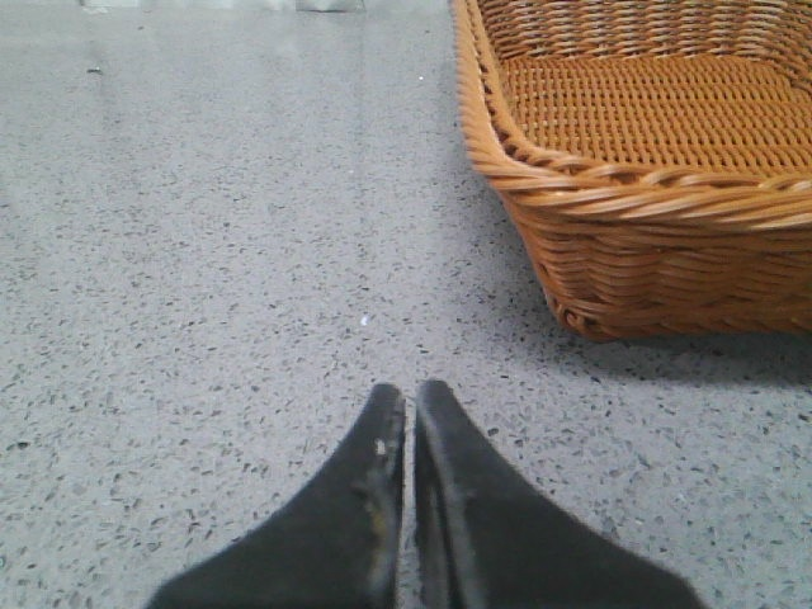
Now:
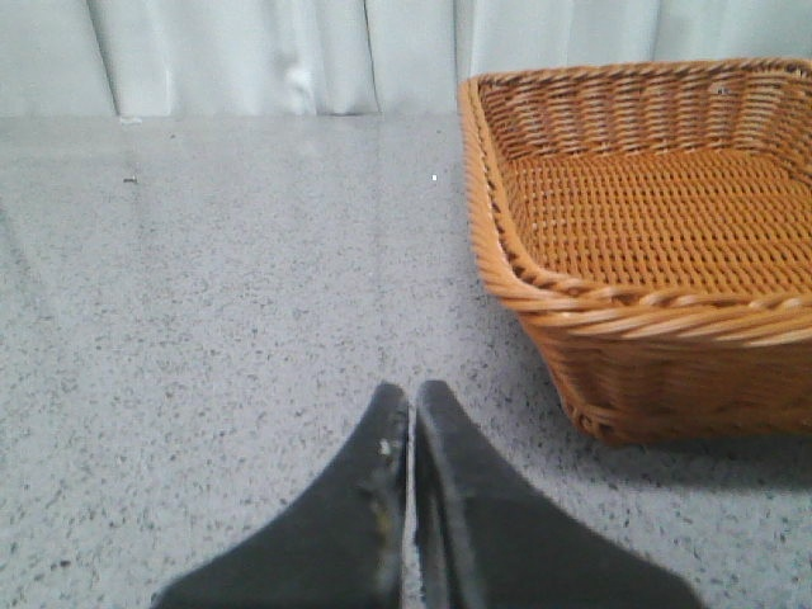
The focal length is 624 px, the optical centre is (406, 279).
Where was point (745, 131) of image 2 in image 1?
[748, 36]
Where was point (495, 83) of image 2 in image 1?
out of view
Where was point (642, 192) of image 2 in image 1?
[639, 95]
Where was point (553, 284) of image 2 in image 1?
[549, 162]
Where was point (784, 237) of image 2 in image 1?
[785, 143]
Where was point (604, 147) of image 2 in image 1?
[601, 50]
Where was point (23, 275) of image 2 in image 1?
out of view
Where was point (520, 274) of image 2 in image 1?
[513, 153]
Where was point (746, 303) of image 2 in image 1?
[755, 184]
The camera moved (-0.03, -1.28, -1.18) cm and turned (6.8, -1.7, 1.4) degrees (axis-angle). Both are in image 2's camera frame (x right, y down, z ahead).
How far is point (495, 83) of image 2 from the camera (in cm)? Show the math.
In image 1: out of view, so can't triangulate
Estimated depth ≈ 43.7 cm
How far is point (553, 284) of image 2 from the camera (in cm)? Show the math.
In image 1: (549, 162)
Lens distortion: small
Corrected for the turn = (549, 162) rotated by (-6.8, 1.7, -1.4) degrees = (564, 233)
Disparity in y = 233 - 284 = -51 px
Pixels from centre = 233 - 279 = -46 px
Depth = (focal length * move down - pixels from centre * move ahead) / disparity = (624 * (-1.28) - (-46) * (-1.18)) / (-51) = (-798.72 - 54.28) / (-51) = -853 / (-51) = 16.7 cm
